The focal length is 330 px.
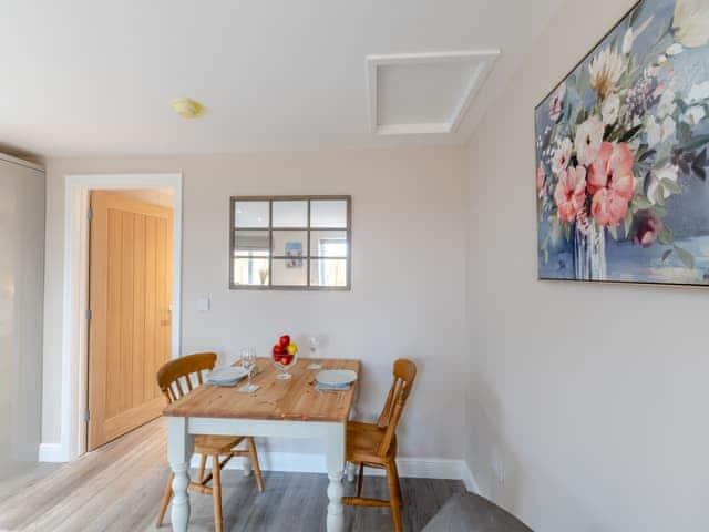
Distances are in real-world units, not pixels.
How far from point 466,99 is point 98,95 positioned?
6.51 ft

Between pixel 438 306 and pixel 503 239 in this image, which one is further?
pixel 438 306

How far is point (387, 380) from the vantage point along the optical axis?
7.83 feet

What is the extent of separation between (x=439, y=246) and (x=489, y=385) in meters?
0.99

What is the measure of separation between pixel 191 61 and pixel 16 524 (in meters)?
2.69

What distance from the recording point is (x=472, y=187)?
220cm

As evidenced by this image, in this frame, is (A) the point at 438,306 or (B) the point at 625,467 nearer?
(B) the point at 625,467

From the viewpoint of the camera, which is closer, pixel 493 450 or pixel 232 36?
pixel 232 36

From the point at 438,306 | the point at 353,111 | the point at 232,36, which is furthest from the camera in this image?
the point at 438,306

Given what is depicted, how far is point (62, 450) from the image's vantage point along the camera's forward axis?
2484 millimetres

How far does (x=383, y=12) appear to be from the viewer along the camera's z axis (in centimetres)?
121

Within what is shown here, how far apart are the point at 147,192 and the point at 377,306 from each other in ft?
8.17

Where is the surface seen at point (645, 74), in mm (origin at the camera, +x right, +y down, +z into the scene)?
(663, -436, 746)

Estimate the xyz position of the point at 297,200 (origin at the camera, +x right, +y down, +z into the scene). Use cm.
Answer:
(-43, -50, 248)

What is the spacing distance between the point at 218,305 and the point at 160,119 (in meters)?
1.31

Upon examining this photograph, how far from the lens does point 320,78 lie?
5.27 ft

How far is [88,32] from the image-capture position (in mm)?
1294

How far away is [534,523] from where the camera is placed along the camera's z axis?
1296 millimetres

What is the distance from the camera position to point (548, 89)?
1.23 m

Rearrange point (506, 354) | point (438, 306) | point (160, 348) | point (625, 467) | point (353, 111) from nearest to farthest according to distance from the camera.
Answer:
point (625, 467) → point (506, 354) → point (353, 111) → point (438, 306) → point (160, 348)

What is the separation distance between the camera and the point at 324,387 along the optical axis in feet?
5.92

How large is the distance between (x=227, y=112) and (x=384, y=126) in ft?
3.24

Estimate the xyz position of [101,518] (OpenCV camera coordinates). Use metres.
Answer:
(-1.47, 1.47, 1.91)
